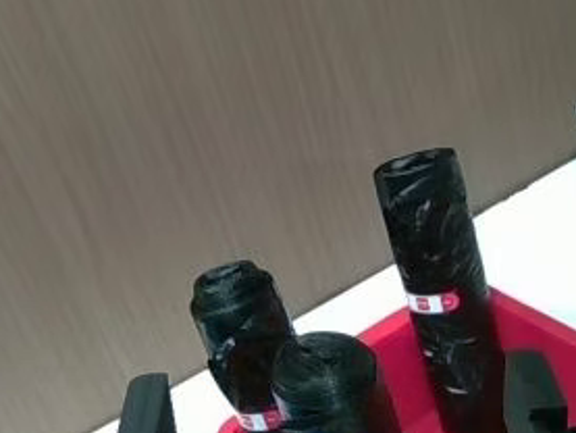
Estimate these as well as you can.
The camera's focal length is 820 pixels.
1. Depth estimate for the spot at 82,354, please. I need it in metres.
0.581 metres.
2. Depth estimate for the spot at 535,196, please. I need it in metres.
0.707 metres.
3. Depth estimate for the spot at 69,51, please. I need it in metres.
0.517 metres.
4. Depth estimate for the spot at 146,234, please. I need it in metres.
0.577 metres.
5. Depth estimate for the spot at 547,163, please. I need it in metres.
0.727 metres.
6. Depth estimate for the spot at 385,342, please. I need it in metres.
0.480 metres.
